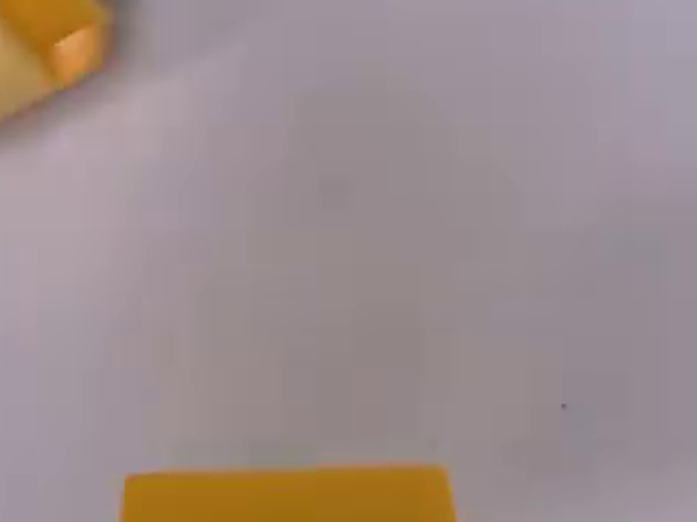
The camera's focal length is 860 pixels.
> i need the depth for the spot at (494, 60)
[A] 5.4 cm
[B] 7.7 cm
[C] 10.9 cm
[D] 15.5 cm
D
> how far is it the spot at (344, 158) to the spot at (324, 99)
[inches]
0.4 in.
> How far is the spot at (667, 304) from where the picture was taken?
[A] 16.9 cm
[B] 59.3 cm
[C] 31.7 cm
A
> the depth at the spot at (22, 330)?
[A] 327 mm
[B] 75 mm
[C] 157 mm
C
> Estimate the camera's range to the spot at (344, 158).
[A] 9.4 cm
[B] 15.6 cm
B
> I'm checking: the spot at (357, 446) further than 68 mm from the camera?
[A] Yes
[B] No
A
